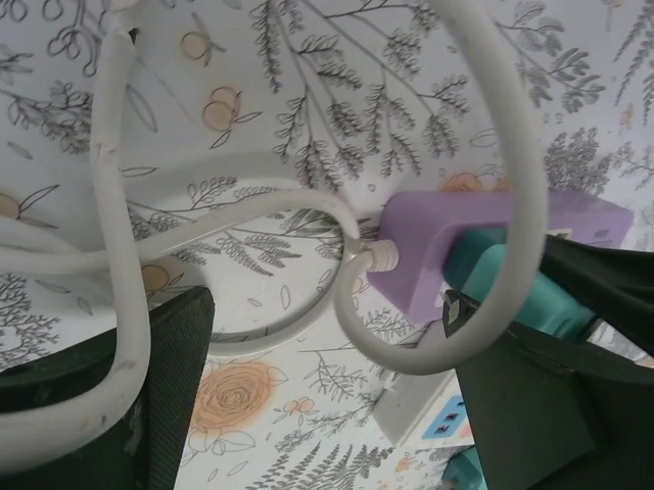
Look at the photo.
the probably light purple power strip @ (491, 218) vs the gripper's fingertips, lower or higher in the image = higher
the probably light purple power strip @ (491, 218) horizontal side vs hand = right
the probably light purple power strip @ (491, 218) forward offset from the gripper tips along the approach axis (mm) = 32
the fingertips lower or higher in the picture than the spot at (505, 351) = higher
